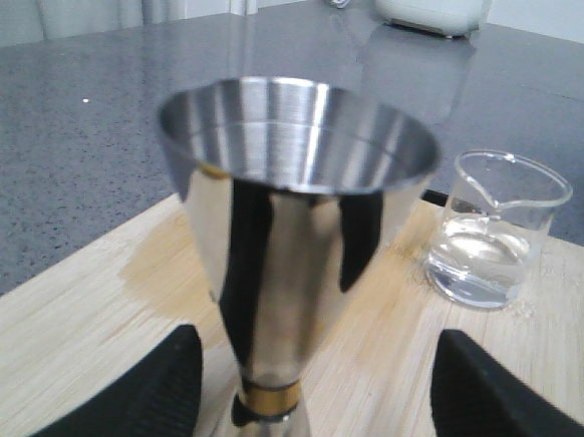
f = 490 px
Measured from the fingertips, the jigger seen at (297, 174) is 4.7 centimetres away.
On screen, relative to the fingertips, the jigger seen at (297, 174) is higher.
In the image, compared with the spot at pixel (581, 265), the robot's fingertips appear lower.
